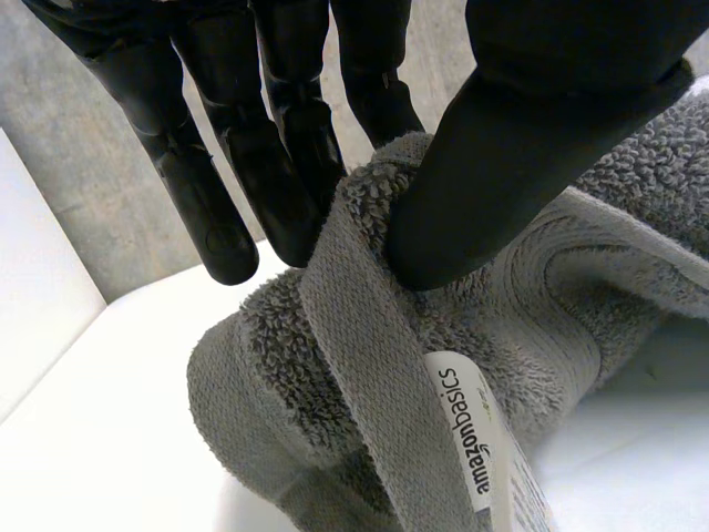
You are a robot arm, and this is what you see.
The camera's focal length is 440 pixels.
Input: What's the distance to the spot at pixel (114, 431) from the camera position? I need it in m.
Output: That's 0.341 m.
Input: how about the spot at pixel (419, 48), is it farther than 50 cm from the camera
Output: Yes.
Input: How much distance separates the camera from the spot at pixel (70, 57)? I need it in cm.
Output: Somewhere near 53.9 cm.
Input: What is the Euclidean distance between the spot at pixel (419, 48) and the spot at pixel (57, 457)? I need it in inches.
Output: Just about 24.8 in.
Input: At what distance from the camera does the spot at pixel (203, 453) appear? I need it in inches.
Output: It's about 11.9 in away.
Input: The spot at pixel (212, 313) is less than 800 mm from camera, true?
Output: Yes.
